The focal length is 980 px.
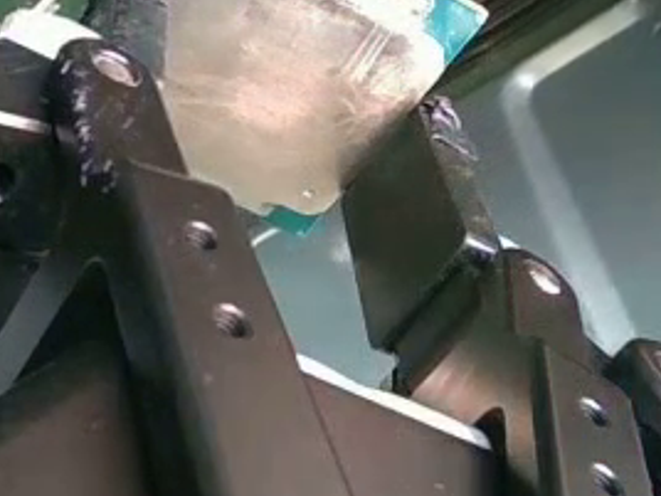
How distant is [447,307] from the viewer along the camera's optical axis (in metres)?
0.12

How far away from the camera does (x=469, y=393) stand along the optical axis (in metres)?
0.10

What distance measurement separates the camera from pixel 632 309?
245 mm

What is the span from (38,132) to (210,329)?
0.138 feet

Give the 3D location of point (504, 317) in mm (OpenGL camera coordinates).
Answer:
(18, -7, -110)

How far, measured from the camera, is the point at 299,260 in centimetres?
33.3

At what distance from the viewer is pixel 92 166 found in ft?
0.31

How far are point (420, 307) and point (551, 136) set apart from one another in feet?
0.61

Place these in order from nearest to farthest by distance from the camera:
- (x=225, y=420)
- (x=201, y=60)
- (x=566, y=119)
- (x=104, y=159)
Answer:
(x=225, y=420)
(x=104, y=159)
(x=201, y=60)
(x=566, y=119)

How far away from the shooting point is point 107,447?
71 millimetres

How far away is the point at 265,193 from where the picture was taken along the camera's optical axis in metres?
0.15

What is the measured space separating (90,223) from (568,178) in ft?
0.69

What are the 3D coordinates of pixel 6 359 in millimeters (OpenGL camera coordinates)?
(-34, -12, -103)

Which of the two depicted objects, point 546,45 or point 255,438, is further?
point 546,45

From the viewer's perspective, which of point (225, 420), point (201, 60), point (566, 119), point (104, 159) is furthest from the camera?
point (566, 119)

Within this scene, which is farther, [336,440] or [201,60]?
[201,60]

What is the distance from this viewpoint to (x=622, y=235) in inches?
10.27

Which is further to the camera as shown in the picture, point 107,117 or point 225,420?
point 107,117

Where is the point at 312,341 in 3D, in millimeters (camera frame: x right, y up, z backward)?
(-6, -28, -304)

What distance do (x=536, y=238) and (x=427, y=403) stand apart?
0.18m

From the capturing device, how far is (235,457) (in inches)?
2.65
